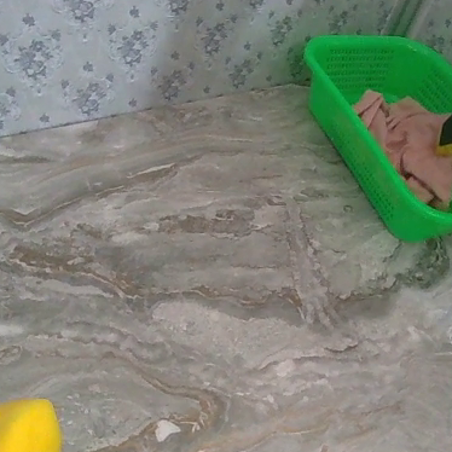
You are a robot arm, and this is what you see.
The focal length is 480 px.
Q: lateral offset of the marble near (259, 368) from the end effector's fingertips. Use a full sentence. Seen from the wrist camera, the marble near (259, 368) is offset from the fingertips by 1.3 inches left.
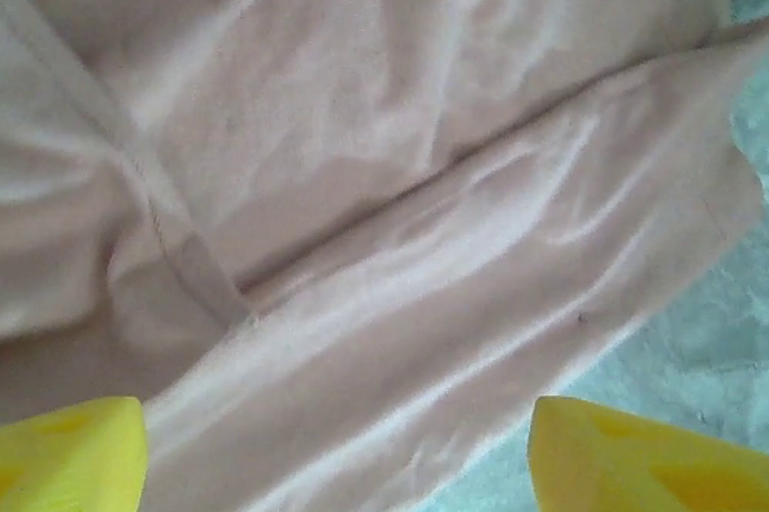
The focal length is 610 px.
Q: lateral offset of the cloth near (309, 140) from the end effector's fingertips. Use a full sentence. Seen from the wrist camera, the cloth near (309, 140) is offset from the fingertips by 0.3 inches left.
